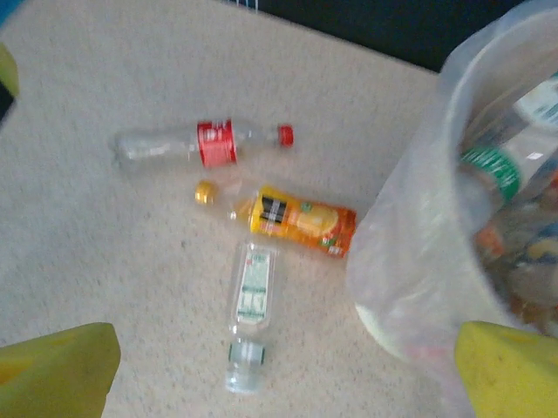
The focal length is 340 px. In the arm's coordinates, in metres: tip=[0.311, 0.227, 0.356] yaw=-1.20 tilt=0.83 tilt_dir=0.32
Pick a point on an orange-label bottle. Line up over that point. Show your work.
Orange-label bottle: pixel (296, 217)
Where the gripper would land: (272, 343)
Offset right in the picture ~ 0.028 m
Offset up in the picture ~ 0.141 m
Picture right, in the arm's axes = (cos(yaw), sin(yaw)) = (cos(-1.20), sin(-1.20)) = (0.362, -0.932)
Picture up, in the arm's axes = (-sin(yaw), cos(yaw)) = (0.932, 0.362)
Move = offset right * picture right + offset up * picture up = 0.028 * (0.362, -0.932) + 0.141 * (0.932, 0.362) = (0.142, 0.025) m
New position = tip + move = (0.311, 0.227) + (0.142, 0.025) = (0.453, 0.252) m
Distance to move = sqrt(0.142**2 + 0.025**2) = 0.144 m
Lined up before moving (within 0.02 m)? 0.144 >= 0.02, so no
